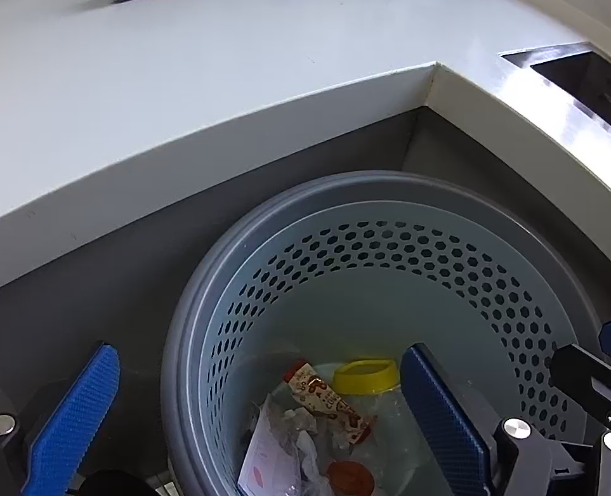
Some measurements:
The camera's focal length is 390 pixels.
Measured from the camera, the farther of the yellow lid @ column 365, row 377 and the paper slip @ column 270, row 476 is the yellow lid.
Of the perforated grey-blue trash bin @ column 387, row 260 and the red-white snack wrapper @ column 327, row 399, the camera is farther from the red-white snack wrapper.
From the lens, point column 102, row 192 is about 14.6 cm away.
In the real scene, the white L-shaped counter @ column 132, row 101 and the red-white snack wrapper @ column 327, row 399 are separated by 33.1 cm, point to point.
The distance from the camera to the white L-shaped counter @ column 132, row 101 is 16.9 cm.
Relative to the camera, point column 493, row 84 sits at a depth of 23.3 cm.
Of the pair point column 500, row 271 and point column 96, row 254, the one farther out is point column 500, row 271.
The perforated grey-blue trash bin @ column 387, row 260 and point column 313, row 347 are 12.3 cm apart.
